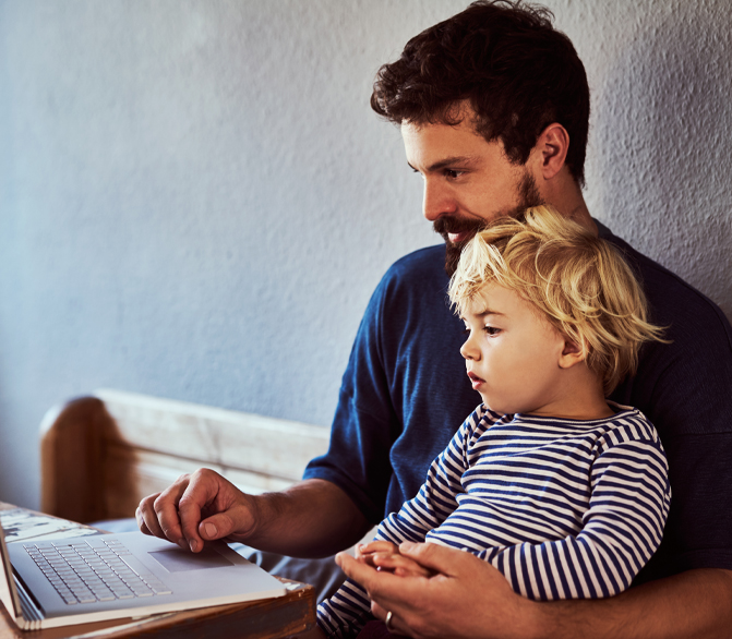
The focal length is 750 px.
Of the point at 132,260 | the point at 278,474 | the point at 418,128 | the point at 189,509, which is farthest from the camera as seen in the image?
the point at 132,260

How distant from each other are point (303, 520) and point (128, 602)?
51cm

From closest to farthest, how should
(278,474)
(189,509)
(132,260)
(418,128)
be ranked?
(189,509) → (418,128) → (278,474) → (132,260)

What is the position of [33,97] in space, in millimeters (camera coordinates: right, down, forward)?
(-1051, -701, 2377)

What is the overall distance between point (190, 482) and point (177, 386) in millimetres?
1085

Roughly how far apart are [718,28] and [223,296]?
1281mm

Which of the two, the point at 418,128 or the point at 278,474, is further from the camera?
the point at 278,474

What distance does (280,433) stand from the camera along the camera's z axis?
1783mm

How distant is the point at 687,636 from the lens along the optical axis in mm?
922

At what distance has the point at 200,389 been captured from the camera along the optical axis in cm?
206

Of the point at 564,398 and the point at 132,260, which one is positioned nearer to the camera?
the point at 564,398

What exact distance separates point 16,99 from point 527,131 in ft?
6.18

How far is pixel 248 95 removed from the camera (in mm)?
1863

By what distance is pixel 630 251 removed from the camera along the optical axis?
119 centimetres

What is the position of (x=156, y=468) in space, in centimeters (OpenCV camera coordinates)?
(-57, 41, 206)

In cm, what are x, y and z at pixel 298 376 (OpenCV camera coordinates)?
(-17, 14, 185)

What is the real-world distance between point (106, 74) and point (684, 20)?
1.59 metres

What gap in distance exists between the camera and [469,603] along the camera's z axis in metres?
0.80

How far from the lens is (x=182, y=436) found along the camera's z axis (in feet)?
6.48

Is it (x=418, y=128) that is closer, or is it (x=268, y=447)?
(x=418, y=128)

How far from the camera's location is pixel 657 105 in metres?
1.31

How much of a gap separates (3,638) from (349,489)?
73 cm

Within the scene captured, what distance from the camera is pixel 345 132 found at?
1712 millimetres
